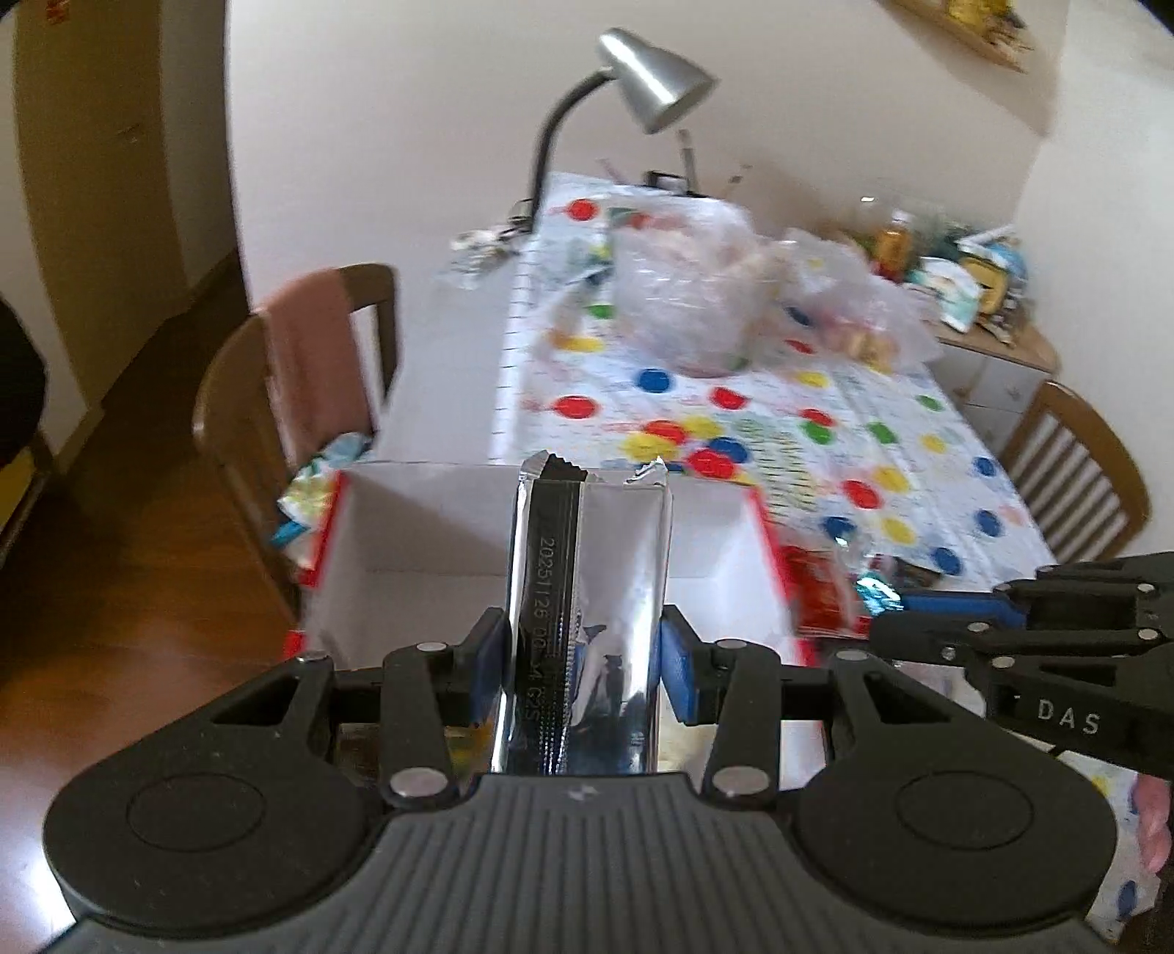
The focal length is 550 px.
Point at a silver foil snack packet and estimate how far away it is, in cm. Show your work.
Pixel: (588, 551)
Endpoints: (507, 611), (658, 623)
Apparent span = sqrt((658 - 507)^2 + (623 - 611)^2) = 151 px
True span: about 3.5 cm
Depth = focal length * true span / apparent span = 550 * 3.5 / 151 = 12.7 cm
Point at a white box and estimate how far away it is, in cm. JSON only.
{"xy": [413, 558], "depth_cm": 37.4}
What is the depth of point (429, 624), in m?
0.361
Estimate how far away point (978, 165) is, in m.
0.858
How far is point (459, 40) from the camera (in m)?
0.686
